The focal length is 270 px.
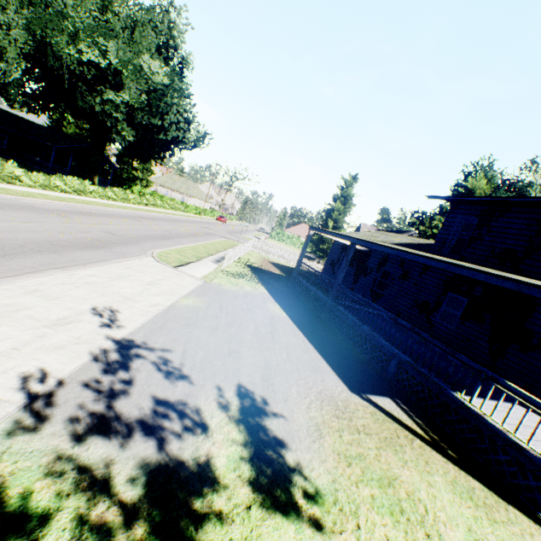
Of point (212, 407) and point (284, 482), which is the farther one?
point (212, 407)

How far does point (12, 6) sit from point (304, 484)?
38.5 m

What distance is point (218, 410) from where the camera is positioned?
515 cm

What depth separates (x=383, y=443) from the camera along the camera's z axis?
596 cm

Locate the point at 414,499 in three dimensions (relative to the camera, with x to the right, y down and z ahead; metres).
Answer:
(2.50, 3.99, 4.75)

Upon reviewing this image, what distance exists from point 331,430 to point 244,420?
6.42 feet

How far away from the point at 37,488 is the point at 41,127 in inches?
2138

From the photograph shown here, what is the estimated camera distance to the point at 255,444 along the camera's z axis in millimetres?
4700

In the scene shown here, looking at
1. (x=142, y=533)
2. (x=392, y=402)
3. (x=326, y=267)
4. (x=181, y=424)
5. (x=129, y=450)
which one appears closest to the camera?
(x=142, y=533)

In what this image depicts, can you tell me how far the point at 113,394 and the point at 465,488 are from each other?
701 centimetres

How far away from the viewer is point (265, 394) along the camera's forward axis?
6156 mm

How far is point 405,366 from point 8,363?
10.1 meters

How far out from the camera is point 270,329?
1006 centimetres

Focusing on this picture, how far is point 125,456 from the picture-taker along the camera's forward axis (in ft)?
12.2

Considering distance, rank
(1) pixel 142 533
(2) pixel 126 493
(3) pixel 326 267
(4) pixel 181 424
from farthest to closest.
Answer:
1. (3) pixel 326 267
2. (4) pixel 181 424
3. (2) pixel 126 493
4. (1) pixel 142 533

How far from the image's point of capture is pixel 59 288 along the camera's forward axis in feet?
24.0

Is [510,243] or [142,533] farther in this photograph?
[510,243]

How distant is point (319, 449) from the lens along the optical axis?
16.8ft

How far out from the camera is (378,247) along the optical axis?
459 inches

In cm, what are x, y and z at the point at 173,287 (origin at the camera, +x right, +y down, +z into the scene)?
(-376, 69, 1062)

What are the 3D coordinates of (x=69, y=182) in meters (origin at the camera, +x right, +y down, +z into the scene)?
(-17.35, -7.61, 23.61)

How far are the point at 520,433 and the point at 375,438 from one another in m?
3.84
